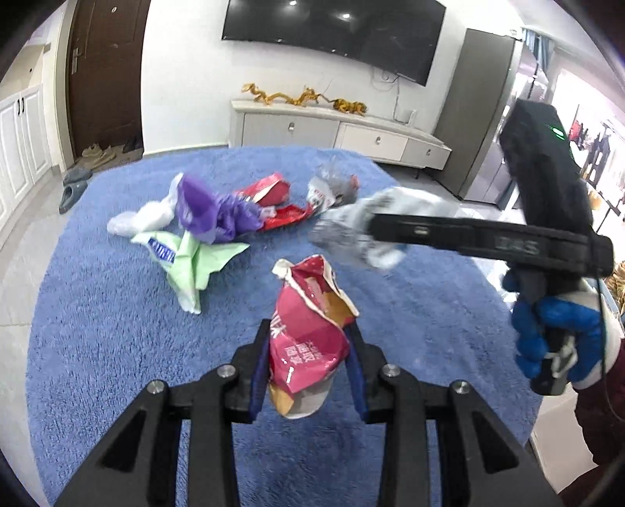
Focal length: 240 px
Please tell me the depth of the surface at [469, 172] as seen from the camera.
The surface at [469, 172] sits about 163.2 cm away.
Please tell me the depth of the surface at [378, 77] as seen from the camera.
The surface at [378, 77] sits about 134.7 cm away.
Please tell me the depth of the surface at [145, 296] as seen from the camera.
The surface at [145, 296] sits about 18.1 cm away.
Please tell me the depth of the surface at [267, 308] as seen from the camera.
The surface at [267, 308] sits about 20.2 cm away.
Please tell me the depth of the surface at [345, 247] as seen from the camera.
The surface at [345, 247] sits about 17.2 cm away.
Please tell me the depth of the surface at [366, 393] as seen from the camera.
The surface at [366, 393] sits about 7.1 cm away.
